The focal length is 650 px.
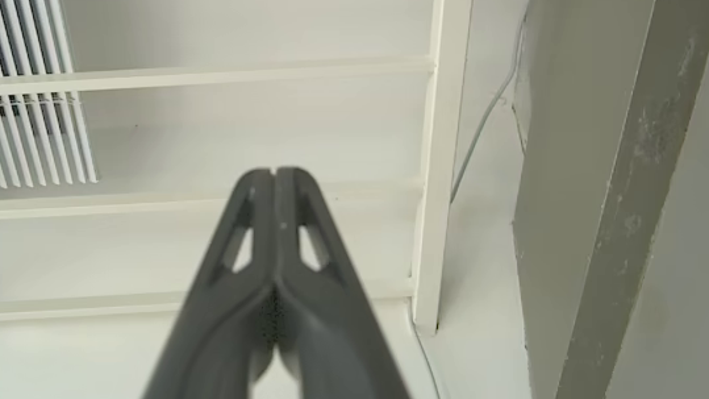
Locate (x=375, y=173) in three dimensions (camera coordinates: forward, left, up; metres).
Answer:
(1.139, -0.037, 0.048)

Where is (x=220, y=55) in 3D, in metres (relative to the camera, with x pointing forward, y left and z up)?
(1.051, 0.222, 0.242)

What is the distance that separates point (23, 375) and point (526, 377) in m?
0.814

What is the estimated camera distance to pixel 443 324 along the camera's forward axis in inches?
43.45

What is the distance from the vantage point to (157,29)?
39.74 inches

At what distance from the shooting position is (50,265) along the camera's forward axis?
1035 mm

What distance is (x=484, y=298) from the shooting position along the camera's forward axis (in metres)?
1.123

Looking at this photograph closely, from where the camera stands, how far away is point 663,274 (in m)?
0.855

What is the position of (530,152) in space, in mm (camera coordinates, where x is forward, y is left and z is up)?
(1045, -271, 77)

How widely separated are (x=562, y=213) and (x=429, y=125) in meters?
0.222

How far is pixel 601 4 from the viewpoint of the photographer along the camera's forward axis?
2.598 feet

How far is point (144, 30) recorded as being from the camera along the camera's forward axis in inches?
39.60

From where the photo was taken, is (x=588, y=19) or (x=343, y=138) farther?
(x=343, y=138)

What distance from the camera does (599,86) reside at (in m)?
0.824

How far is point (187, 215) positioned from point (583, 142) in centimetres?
61.7

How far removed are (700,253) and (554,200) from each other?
223mm

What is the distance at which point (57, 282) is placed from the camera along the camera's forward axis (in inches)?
40.63

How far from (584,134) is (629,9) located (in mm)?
181

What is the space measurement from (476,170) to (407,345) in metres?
0.318
